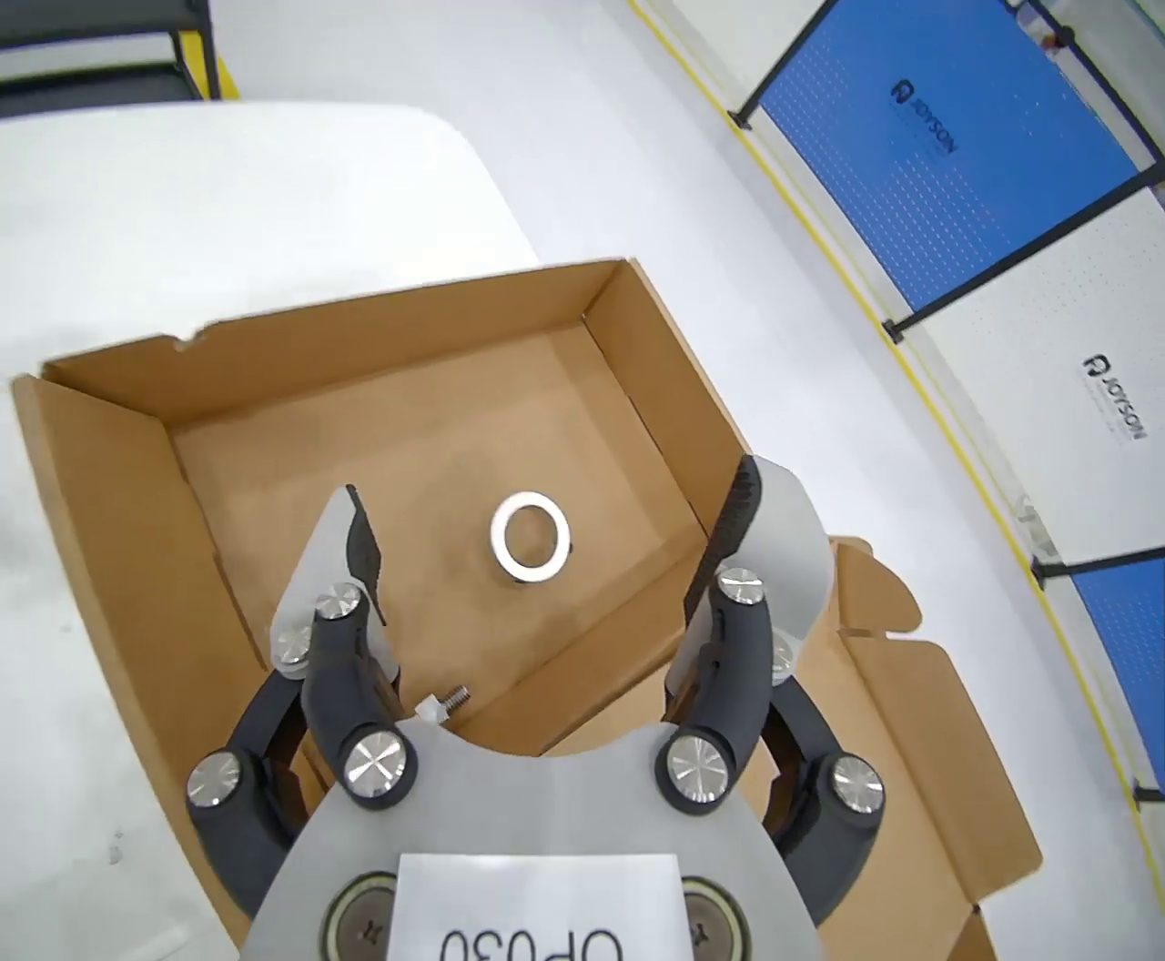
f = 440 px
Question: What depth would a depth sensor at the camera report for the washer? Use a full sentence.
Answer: From where the picture was taken, the washer is about 25.7 cm away.

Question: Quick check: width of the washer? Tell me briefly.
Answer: For the washer, the width is 4.9 cm.

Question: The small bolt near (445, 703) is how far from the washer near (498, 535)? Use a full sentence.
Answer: As the crow flies, the washer to the small bolt is 8.9 cm.

